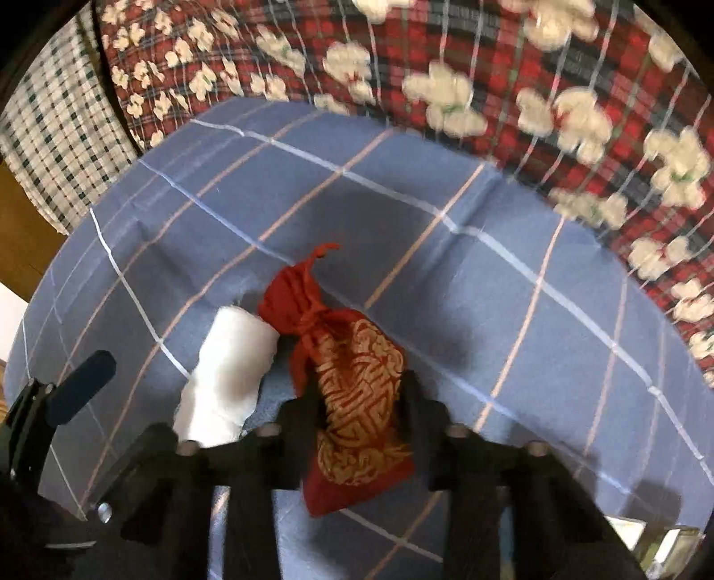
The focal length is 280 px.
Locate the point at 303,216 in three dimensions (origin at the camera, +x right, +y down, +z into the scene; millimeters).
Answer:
(-40, -63, 182)

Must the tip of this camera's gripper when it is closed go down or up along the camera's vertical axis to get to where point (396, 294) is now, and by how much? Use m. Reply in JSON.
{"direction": "up", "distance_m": 0.044}

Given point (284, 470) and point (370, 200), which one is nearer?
point (284, 470)

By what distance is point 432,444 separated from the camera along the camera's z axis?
73 millimetres

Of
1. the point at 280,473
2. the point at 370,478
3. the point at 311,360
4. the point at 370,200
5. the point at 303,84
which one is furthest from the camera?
the point at 303,84

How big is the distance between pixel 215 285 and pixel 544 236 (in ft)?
0.796

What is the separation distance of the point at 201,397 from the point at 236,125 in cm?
29.3

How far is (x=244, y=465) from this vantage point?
0.197ft

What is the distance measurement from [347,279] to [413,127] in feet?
0.565

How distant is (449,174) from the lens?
0.200 metres

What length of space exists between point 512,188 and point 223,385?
0.833ft

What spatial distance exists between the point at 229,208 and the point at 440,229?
6.20 inches

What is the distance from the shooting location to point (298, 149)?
215 millimetres

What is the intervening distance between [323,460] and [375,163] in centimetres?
21.1

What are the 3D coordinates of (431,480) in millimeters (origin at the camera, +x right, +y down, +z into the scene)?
(20, 48, 63)

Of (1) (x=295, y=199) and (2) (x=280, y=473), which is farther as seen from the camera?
(1) (x=295, y=199)

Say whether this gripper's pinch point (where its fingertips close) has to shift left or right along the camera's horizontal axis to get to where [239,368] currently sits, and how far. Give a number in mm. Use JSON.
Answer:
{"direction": "left", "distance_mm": 56}

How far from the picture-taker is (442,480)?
6.3cm

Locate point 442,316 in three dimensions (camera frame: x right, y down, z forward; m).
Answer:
(0.047, 0.005, 0.151)

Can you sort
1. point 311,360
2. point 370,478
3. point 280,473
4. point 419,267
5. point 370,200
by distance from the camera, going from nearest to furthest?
1. point 280,473
2. point 370,478
3. point 311,360
4. point 419,267
5. point 370,200

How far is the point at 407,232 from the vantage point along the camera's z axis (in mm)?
174

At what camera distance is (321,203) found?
18.7 centimetres

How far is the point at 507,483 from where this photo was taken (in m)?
0.061

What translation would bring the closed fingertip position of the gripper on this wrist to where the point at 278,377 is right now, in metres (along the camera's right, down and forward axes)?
(-0.044, 0.000, 0.006)

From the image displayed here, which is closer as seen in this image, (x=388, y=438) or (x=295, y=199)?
(x=388, y=438)

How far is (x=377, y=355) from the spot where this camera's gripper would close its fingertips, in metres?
0.026

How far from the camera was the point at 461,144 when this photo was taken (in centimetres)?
20.2
